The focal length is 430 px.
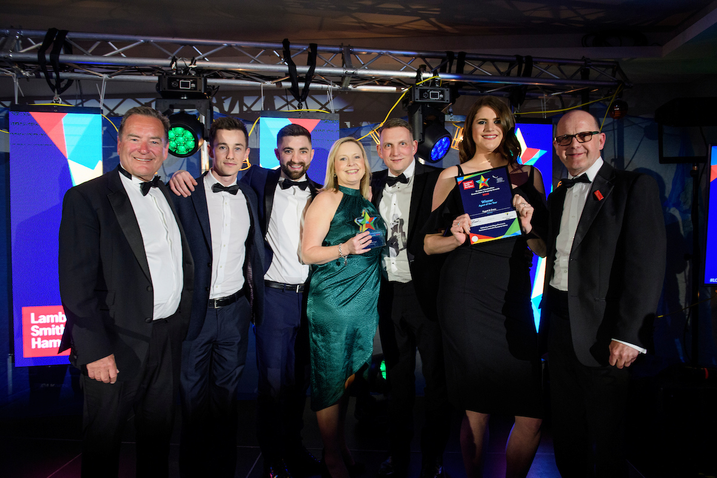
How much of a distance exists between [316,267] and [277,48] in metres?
2.54

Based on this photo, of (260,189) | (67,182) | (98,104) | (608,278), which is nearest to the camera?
(608,278)

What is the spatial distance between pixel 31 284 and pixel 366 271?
10.7 ft

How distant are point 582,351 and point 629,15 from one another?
13.1 ft

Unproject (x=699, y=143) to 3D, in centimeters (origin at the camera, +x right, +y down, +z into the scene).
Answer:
(395, -111, 492)

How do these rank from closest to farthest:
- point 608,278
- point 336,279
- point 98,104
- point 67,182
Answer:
point 608,278 → point 336,279 → point 67,182 → point 98,104

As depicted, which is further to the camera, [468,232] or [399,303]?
[399,303]

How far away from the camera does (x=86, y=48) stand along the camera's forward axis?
499 cm

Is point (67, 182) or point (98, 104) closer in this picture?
point (67, 182)

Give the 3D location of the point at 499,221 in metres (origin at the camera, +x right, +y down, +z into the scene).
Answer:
(0.72, -0.09, 2.18)

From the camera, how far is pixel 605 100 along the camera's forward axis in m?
4.76

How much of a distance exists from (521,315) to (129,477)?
111 inches

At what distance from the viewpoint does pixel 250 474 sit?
293 cm

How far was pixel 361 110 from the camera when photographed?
16.9 ft

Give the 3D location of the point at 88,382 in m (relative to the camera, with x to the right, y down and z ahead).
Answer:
(-1.34, 0.71, 2.10)

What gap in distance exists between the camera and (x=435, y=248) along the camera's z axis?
239cm

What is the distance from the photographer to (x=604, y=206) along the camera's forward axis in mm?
2076

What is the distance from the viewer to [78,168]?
156 inches

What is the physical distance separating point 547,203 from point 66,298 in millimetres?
2584

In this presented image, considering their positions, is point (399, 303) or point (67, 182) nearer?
point (399, 303)

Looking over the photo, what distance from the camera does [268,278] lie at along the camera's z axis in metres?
2.94

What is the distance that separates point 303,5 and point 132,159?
8.74 feet

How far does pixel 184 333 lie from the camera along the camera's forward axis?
247 cm
